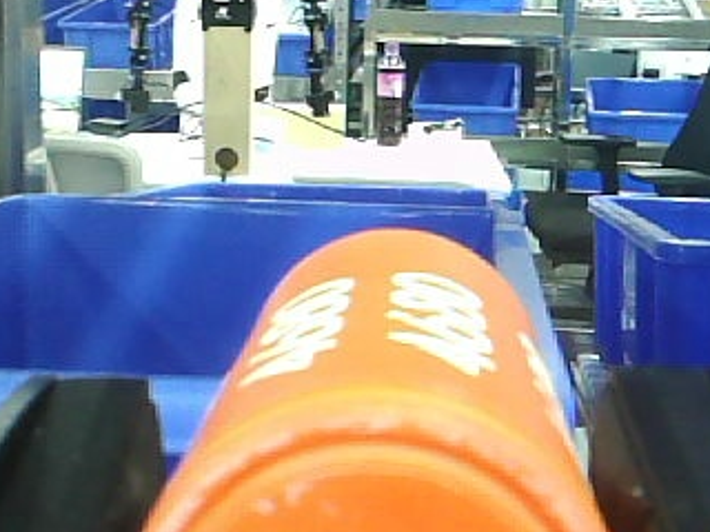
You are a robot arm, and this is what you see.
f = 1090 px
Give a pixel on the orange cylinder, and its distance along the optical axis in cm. [384, 490], 9.1 cm
